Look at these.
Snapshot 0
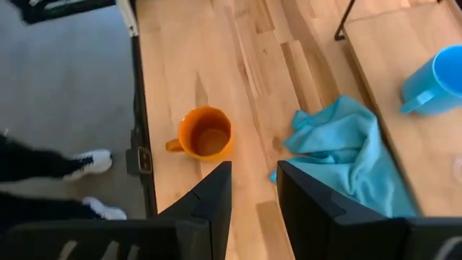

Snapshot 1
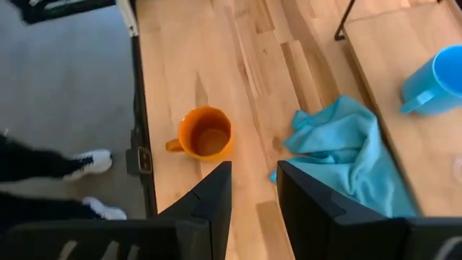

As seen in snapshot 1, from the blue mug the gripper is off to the left.
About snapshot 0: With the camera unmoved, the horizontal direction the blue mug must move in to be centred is left.
